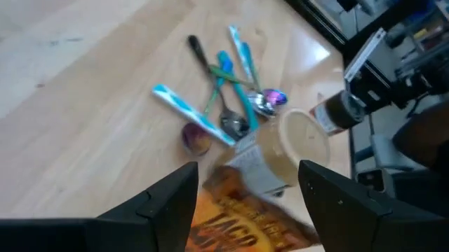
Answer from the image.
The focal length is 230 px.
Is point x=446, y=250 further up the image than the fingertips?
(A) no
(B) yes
A
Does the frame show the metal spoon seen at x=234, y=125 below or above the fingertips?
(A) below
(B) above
B
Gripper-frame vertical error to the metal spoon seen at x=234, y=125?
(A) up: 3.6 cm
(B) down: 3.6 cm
B
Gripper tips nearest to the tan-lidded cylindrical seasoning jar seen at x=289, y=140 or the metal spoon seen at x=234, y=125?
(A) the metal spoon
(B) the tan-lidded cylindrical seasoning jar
B
